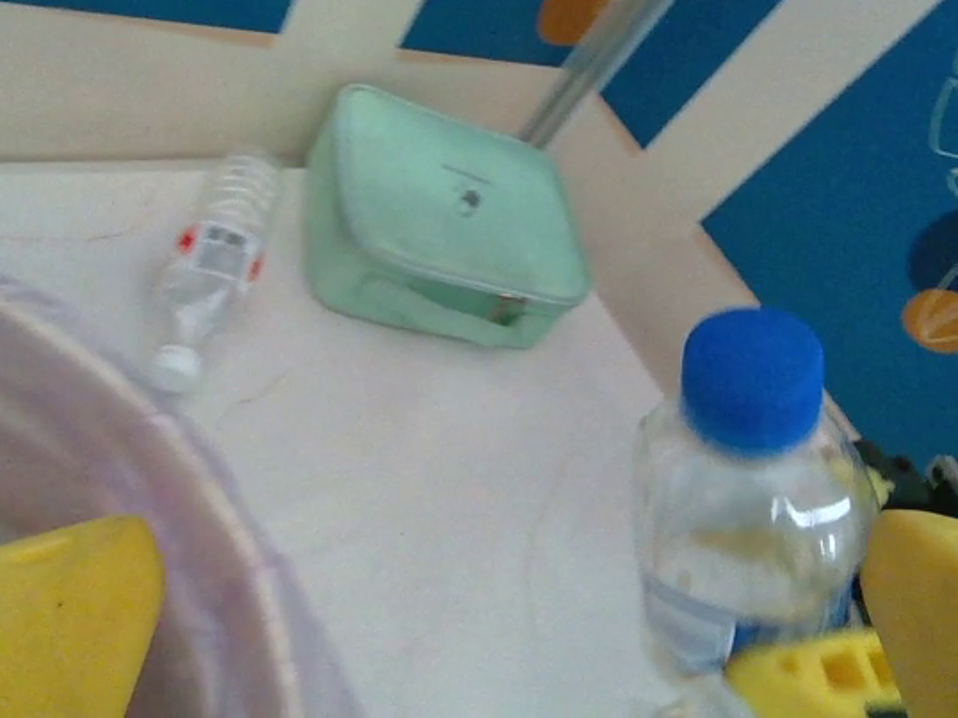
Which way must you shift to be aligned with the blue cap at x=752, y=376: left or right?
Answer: Right.
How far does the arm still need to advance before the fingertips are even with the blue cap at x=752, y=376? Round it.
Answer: 6 centimetres.
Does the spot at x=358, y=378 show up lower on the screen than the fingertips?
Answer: No.
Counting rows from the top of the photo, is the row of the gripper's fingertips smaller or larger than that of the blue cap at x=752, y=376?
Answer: Larger.
